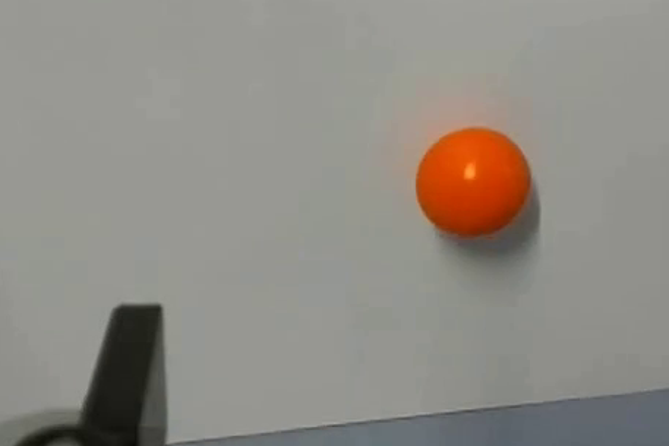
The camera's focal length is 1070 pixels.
Prompt: How far from the camera would you say the orange ball is? Reply in plain English.
Response: I'd estimate 18.6 inches.

Prompt: Judging by the image, how wide do you think the orange ball is? Reply in plain English.
Response: Looks like 2.0 inches.

